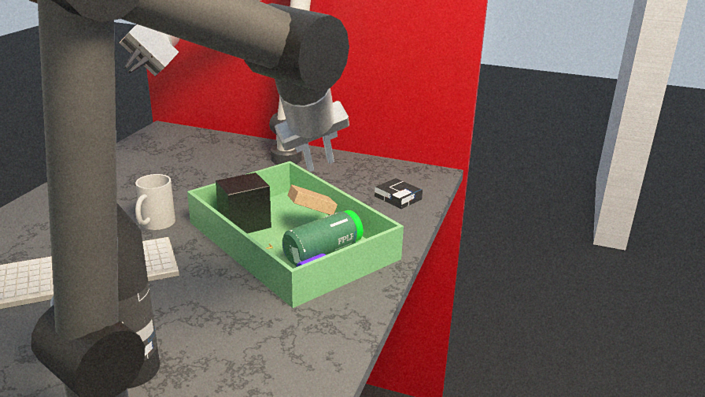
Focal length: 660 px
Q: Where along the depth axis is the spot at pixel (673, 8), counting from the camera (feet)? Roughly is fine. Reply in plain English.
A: In camera coordinates, the spot at pixel (673, 8) has a depth of 8 ft.
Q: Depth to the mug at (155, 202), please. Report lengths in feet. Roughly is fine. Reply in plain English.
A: By my estimate, the mug at (155, 202) is 4 ft from the camera.
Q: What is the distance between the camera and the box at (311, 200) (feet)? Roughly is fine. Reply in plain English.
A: The camera sees the box at (311, 200) at a depth of 4 ft.
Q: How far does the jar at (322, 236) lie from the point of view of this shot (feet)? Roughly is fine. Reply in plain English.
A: Looking through the camera, the jar at (322, 236) is about 4 ft away.
